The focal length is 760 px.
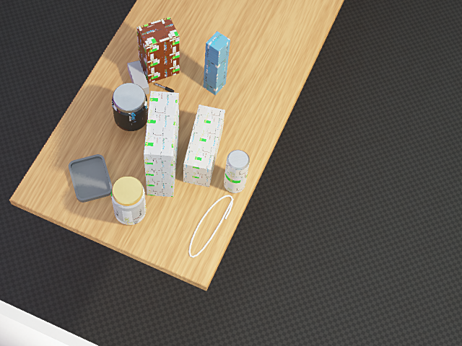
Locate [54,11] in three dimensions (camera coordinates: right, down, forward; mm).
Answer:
(-652, -598, 2796)

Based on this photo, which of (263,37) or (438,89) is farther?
(438,89)

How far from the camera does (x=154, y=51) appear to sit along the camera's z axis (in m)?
1.85

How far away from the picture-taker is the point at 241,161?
172.9cm

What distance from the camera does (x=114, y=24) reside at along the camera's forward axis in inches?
109.74

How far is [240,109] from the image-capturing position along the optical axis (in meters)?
1.95

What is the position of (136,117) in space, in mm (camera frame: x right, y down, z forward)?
(-229, -134, 1840)

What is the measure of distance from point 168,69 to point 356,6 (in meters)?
1.21

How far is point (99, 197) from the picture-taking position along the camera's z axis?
1.81m

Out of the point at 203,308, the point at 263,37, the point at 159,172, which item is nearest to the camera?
the point at 159,172

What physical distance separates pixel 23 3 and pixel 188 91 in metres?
1.15

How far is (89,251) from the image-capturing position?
7.851 ft

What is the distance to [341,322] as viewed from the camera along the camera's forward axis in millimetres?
2343

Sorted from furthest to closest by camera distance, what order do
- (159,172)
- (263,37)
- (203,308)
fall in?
(203,308) > (263,37) > (159,172)

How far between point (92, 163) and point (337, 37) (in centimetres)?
131.5

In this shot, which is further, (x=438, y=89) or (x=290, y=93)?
(x=438, y=89)

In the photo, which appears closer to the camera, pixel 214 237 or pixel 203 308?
pixel 214 237

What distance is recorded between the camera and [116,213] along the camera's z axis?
68.68 inches

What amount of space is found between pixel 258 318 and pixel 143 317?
352mm

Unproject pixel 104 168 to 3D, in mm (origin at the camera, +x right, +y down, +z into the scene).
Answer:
(-308, -11, 1843)

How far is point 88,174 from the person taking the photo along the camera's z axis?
6.014 feet

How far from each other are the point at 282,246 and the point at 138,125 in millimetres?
777

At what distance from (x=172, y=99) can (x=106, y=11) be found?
124.1 cm
